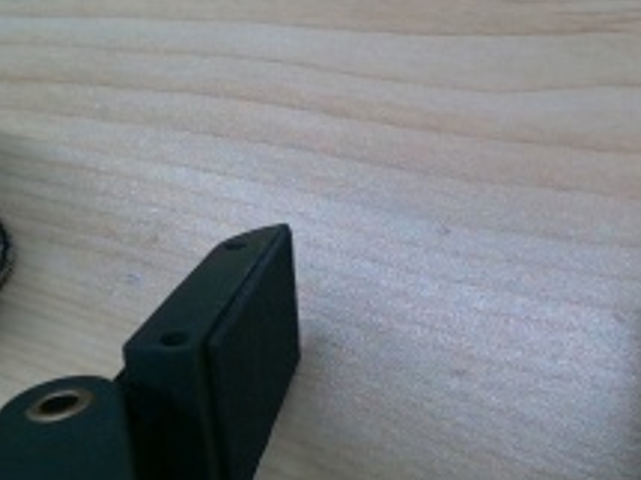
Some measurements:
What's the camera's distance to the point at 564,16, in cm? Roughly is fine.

~14 centimeters

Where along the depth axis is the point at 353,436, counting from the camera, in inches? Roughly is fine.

~4 inches

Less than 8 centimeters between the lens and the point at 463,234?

No

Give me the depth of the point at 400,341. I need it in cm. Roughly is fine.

~11 centimeters

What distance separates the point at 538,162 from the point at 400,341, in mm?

~45 millimeters

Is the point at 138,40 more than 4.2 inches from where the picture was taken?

Yes

